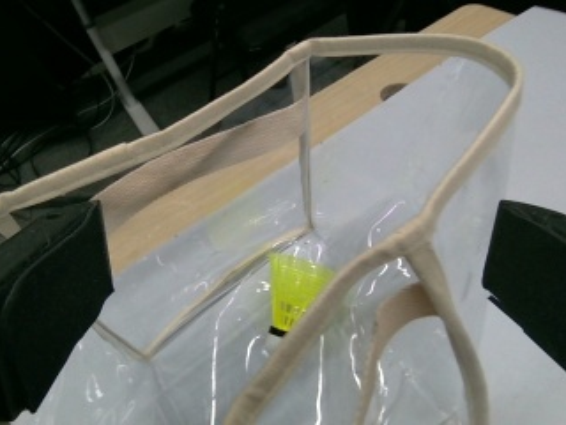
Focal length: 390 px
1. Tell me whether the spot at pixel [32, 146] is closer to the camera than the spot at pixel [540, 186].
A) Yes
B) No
B
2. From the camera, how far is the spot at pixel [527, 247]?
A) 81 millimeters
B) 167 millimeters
A
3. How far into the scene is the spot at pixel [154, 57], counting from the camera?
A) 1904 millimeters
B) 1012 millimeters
A
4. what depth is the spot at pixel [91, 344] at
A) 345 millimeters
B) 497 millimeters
A
